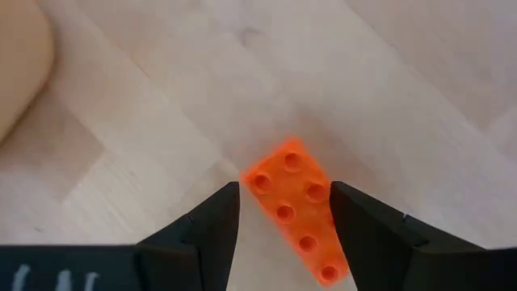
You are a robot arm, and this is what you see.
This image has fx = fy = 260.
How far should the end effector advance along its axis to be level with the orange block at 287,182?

0.8 centimeters

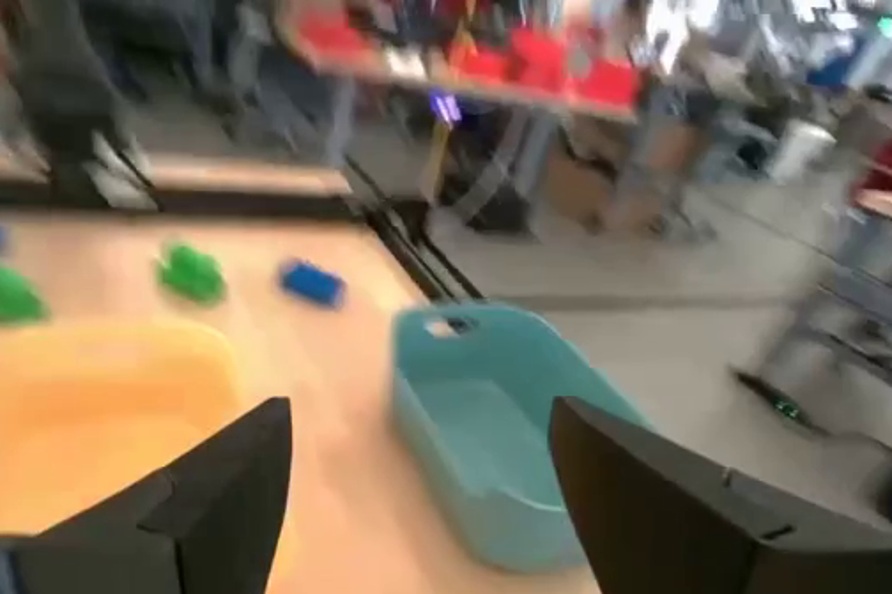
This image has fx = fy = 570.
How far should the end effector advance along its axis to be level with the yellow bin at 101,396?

23.2 centimeters

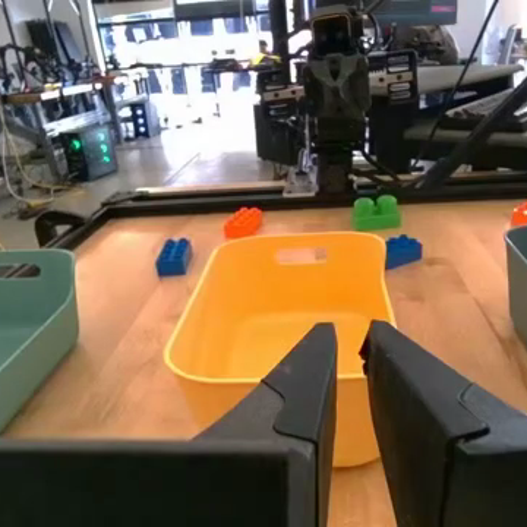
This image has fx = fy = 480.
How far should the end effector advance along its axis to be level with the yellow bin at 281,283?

30.3 centimeters

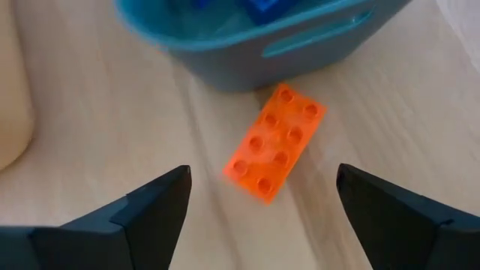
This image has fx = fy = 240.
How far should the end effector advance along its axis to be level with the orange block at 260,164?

2.8 centimeters

